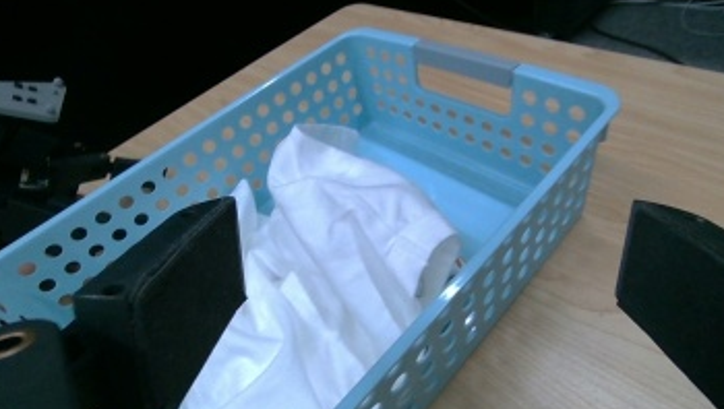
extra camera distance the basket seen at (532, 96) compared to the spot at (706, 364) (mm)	181
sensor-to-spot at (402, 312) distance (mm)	202
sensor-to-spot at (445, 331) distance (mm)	190
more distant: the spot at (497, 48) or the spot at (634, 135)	spot at (497, 48)
